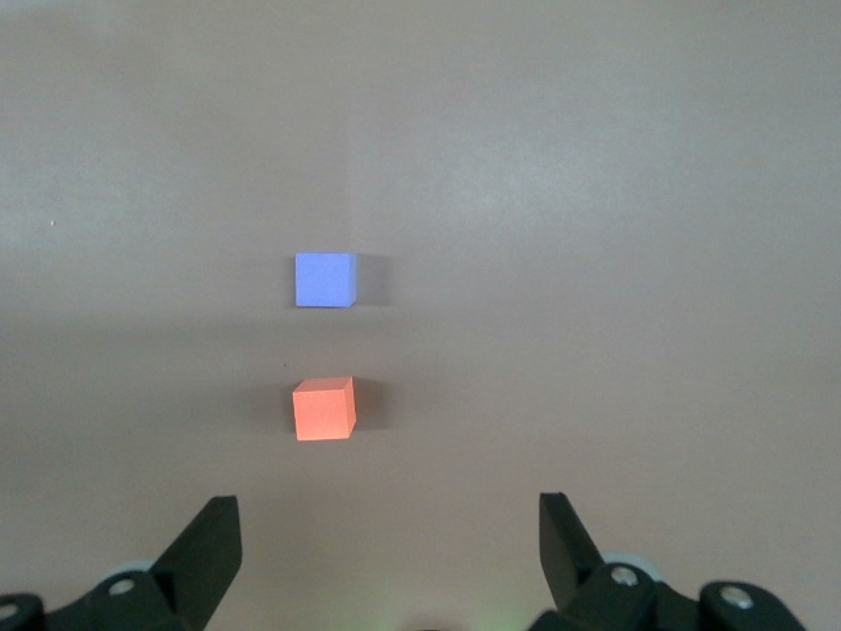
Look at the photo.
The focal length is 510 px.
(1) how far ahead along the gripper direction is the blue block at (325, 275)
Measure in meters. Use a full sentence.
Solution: Measured along the approach axis, the fingertips are short of the blue block at (325, 275) by 0.416 meters.
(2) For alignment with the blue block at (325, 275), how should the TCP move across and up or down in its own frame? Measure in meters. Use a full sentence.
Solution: The in-plane displacement from the gripper axis to the blue block at (325, 275) amounts to 0.095 meters to the left and 0.059 meters up.
